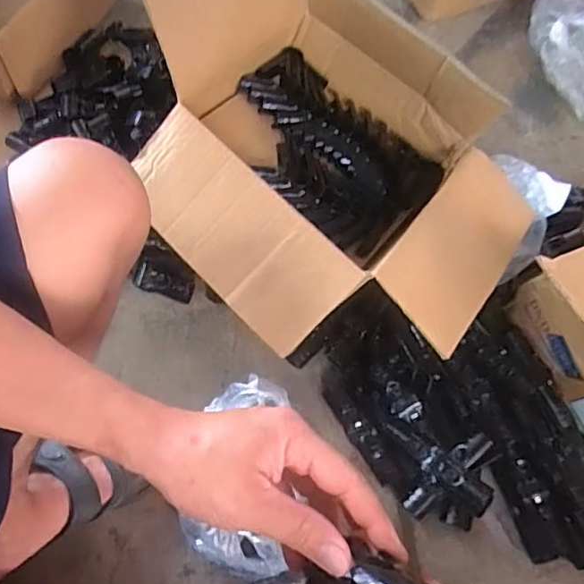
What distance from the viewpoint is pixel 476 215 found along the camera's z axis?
76.5 cm

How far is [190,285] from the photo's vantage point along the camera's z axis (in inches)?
30.95

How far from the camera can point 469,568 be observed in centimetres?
75.3

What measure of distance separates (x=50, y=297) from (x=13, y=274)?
0.032 metres

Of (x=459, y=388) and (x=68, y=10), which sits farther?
(x=68, y=10)

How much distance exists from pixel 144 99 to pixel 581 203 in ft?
2.360

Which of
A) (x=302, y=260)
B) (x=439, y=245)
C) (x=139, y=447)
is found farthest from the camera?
(x=439, y=245)

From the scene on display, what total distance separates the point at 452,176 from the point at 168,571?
1.947ft

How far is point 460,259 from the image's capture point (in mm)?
742

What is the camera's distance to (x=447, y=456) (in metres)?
0.743

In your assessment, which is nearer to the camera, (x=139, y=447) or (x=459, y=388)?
(x=139, y=447)

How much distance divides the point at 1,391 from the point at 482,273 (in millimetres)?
595

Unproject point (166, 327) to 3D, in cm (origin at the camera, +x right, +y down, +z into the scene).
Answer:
(-17.5, 4.9, 78.1)

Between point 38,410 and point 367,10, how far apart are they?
2.042ft

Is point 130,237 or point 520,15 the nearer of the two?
point 130,237

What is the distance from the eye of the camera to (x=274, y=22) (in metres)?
0.744

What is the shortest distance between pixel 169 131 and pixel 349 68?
32.2cm

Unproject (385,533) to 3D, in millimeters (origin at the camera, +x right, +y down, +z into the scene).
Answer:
(50, 136, 355)

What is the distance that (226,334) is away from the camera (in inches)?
31.16

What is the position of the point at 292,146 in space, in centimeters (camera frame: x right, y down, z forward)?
(-0.1, -21.0, 80.2)

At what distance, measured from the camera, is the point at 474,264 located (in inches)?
29.64

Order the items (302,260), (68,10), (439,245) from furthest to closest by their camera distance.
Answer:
(68,10) > (439,245) > (302,260)

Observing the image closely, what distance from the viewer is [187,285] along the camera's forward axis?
77.7cm
